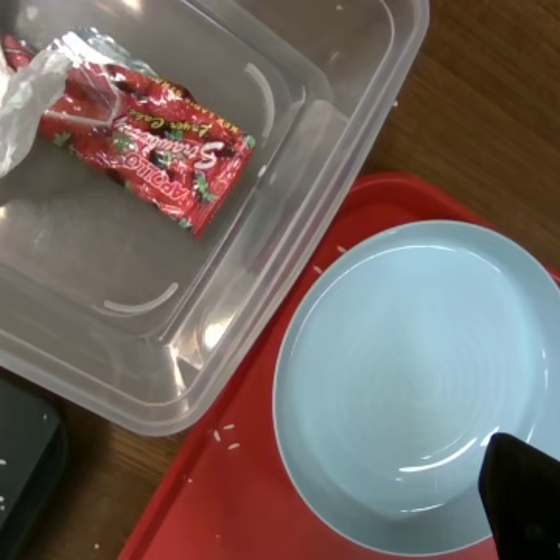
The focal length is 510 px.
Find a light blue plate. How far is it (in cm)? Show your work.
Pixel: (431, 357)
Opposite edges: (310, 506), (539, 264)
Apparent size = sqrt((539 - 310)^2 + (506 - 264)^2) = 333 px
True size: about 18.7 cm
Distance = focal length * true size / apparent size = 510 * 18.7 / 333 = 28.6 cm
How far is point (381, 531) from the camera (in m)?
0.283
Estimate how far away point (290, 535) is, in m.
0.284
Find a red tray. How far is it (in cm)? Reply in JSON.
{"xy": [227, 512], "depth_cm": 27.7}
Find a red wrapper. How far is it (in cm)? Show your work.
Pixel: (126, 119)
Opposite edges: (68, 82), (231, 188)
Apparent size = sqrt((231 - 68)^2 + (188 - 82)^2) = 194 px
True size: about 8.8 cm
Distance = focal length * true size / apparent size = 510 * 8.8 / 194 = 23.1 cm
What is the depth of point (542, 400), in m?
0.303
